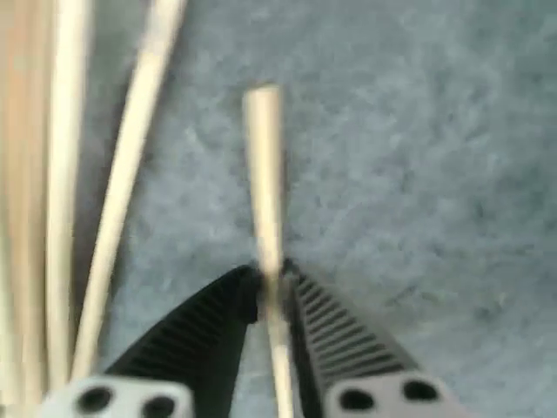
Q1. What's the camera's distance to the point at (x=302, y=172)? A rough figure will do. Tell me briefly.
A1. I'd say 0.10 meters.

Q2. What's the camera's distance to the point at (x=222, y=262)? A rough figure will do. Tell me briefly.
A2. I'd say 0.12 meters.

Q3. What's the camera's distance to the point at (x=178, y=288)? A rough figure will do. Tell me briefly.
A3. I'd say 0.13 meters.

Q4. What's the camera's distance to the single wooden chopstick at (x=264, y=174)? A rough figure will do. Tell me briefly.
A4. I'd say 0.10 meters.

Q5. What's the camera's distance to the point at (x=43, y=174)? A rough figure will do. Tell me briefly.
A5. I'd say 0.10 meters.

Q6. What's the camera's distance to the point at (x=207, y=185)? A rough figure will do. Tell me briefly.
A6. I'd say 0.11 meters.

